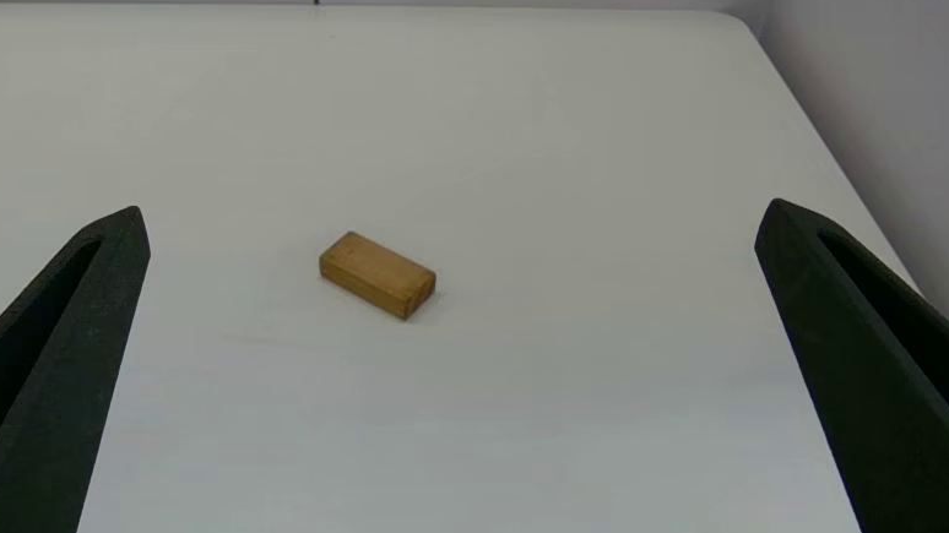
Not the length, the width: how wide is the oblong bar at x=377, y=276? I need it in centimetres. Write numbers in words. -> three centimetres
the depth at the oblong bar at x=377, y=276? I need it in centimetres. Write numbers in words. -> forty centimetres
Give me a length estimate for the oblong bar at x=377, y=276. I need it in centimetres. Write numbers in words. -> six centimetres
